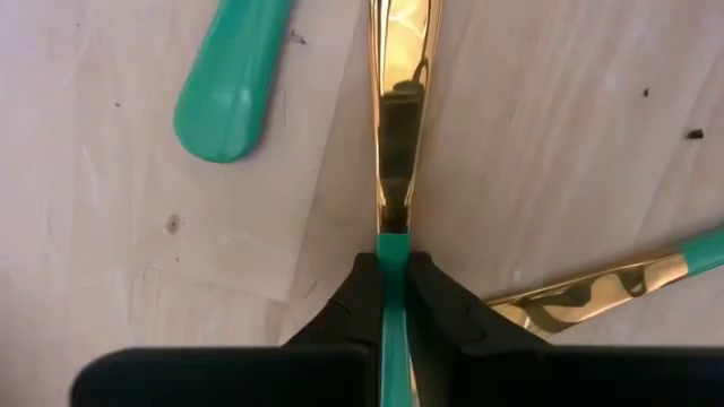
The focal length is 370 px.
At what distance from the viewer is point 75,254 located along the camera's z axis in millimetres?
89

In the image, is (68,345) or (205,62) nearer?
(205,62)

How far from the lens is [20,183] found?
3.30 inches

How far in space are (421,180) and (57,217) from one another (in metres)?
0.086

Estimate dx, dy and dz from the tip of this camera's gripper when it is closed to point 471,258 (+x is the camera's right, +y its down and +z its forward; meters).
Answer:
(0.015, -0.007, -0.023)

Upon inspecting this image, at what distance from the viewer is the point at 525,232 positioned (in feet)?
0.273

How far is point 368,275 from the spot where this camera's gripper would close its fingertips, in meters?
0.026

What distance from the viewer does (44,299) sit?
0.302 feet

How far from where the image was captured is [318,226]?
0.086 m

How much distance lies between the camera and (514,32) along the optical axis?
0.245 ft

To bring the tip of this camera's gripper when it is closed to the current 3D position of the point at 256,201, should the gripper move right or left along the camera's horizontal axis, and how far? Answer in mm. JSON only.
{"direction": "left", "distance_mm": 35}

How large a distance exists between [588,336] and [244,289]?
8.9 cm

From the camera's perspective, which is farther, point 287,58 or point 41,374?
point 41,374

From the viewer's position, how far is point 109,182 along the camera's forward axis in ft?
0.274

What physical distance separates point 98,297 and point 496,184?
101 mm

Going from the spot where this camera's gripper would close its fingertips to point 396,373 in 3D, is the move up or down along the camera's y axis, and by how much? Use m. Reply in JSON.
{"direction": "down", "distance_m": 0.023}

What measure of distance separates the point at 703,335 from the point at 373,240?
0.090 metres

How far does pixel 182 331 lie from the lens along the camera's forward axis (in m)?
0.095

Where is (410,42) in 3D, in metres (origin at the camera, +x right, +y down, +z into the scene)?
(0.009, -0.034, 0.074)

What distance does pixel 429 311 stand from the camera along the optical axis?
0.236 feet

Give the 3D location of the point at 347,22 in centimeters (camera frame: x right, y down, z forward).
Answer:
(-0.3, -3.8, 7.5)

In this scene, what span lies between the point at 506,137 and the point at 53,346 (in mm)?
125

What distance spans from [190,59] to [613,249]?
104mm

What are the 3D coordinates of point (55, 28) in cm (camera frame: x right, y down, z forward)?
(-6.4, -3.7, 7.5)
